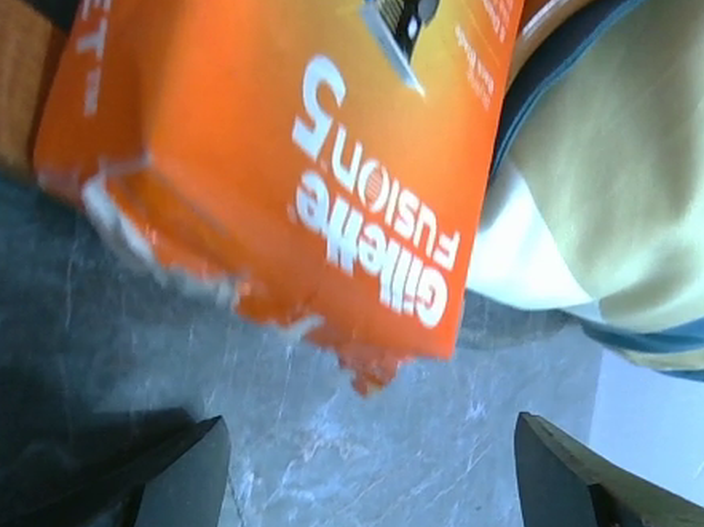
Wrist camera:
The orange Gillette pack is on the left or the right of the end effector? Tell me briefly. To grasp the orange Gillette pack, the jaws have to slide left.
